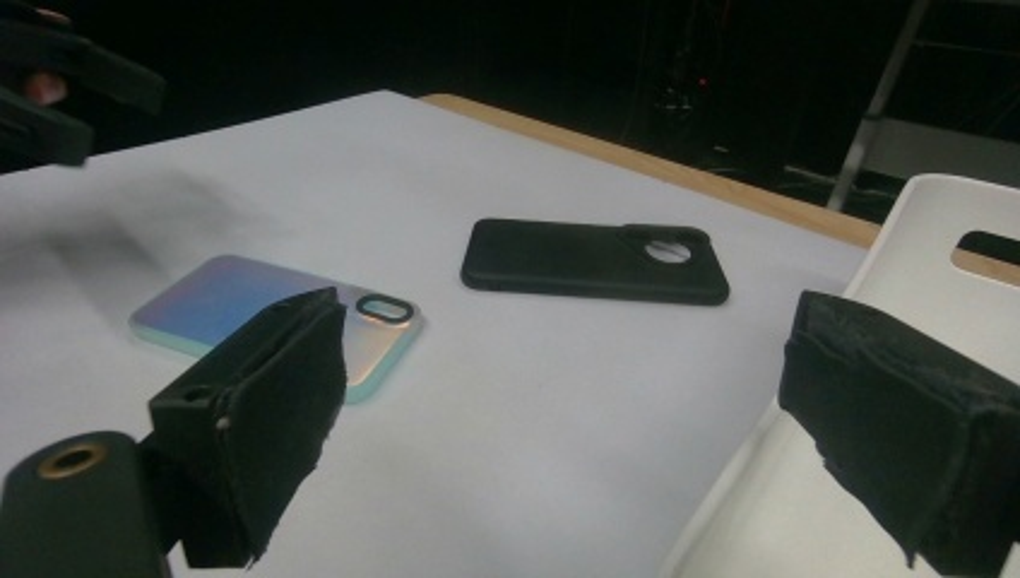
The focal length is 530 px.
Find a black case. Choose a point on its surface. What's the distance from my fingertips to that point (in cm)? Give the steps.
Where the fingertips would meet: at (550, 318), depth: about 11.2 cm
Black case: at (595, 256), depth: about 33.7 cm
Forward = object depth - fingertip depth = 33.7 - 11.2 = 22.5 cm
Right of the fingertips: about 4.7 cm
Down from the fingertips: about -2.7 cm
Straight-line distance = sqrt(forward^2 + right^2 + down^2) = sqrt(22.5^2 + 4.7^2 + (-2.7)^2) = 23.1 cm
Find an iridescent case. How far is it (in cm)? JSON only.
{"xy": [220, 299], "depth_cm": 29.8}
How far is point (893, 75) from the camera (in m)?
1.346
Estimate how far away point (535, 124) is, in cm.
63.9
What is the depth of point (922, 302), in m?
0.265
